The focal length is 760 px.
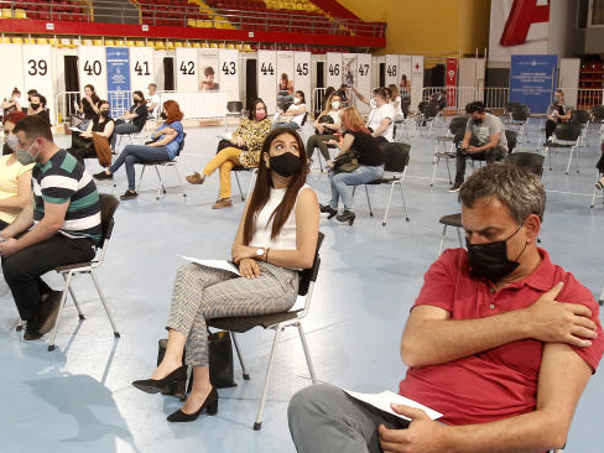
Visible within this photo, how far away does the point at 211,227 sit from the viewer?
8115 millimetres

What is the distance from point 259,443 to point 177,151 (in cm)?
696

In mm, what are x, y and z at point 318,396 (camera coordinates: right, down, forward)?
(44, 462, 2054)

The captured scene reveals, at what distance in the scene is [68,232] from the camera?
472 cm

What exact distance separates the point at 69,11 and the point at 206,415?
21715 mm

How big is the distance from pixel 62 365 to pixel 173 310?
46.1 inches

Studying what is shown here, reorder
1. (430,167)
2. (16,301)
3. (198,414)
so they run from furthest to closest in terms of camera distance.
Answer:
(430,167) → (16,301) → (198,414)

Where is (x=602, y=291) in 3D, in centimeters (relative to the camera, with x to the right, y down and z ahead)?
(225, 49, 583)

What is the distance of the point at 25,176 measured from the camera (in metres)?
5.15

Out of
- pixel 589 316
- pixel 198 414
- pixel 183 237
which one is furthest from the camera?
pixel 183 237

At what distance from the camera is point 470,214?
7.41 ft

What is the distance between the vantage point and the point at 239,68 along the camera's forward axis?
2257 centimetres

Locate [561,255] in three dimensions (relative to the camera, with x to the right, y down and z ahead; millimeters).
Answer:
(2365, 271, 7089)

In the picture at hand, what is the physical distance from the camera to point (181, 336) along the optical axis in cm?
358

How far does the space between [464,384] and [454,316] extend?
0.21 metres

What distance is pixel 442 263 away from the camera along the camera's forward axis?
241 centimetres

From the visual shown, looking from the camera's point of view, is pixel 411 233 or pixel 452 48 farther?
pixel 452 48

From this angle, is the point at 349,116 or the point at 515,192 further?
the point at 349,116

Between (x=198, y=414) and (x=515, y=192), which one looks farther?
(x=198, y=414)

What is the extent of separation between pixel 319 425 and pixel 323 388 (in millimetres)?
140

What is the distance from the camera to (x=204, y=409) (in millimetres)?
3795

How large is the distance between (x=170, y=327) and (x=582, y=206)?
7.41 meters

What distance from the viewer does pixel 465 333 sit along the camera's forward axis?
2151 millimetres
